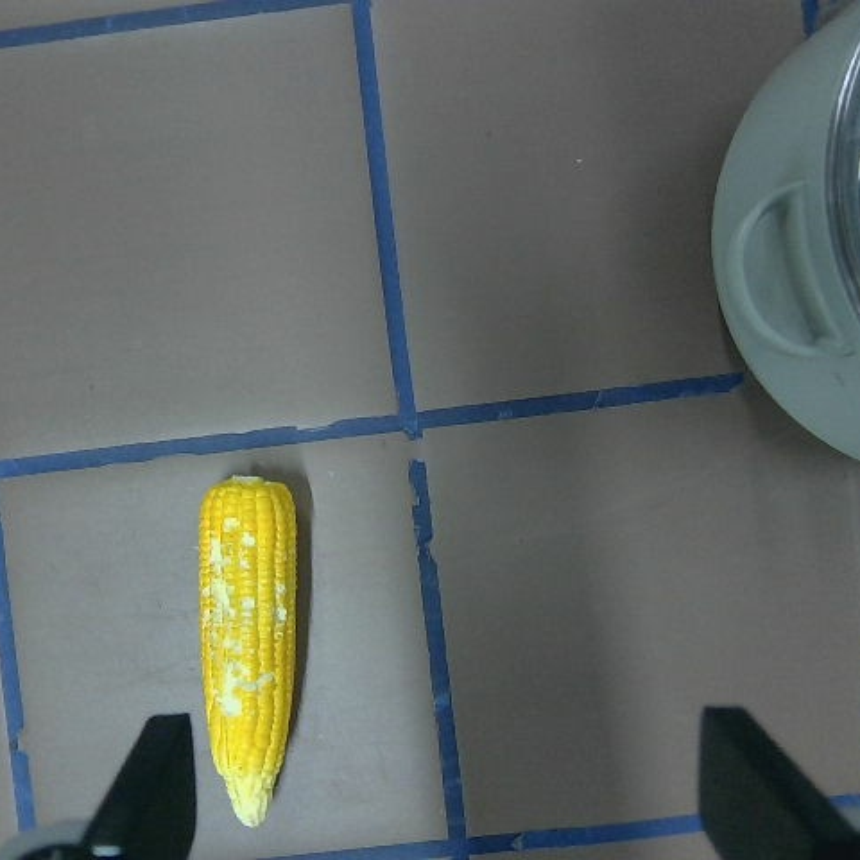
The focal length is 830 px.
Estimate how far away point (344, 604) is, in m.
0.46
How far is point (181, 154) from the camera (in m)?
0.46
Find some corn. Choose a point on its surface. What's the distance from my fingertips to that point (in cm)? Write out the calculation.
Where the fingertips would meet: pixel (440, 730), depth ≈ 16.0 cm
Corn: pixel (249, 511), depth ≈ 41.6 cm
Ahead = object depth − fingertip depth = 41.6 − 16.0 = 25.6 cm
Right of the fingertips ≈ -7.7 cm
Down from the fingertips ≈ -1.7 cm
Straight-line distance = √(ahead² + right² + down²) = √(25.6² + (-7.7)² + (-1.7)²) = 26.8 cm
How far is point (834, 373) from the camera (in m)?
0.36
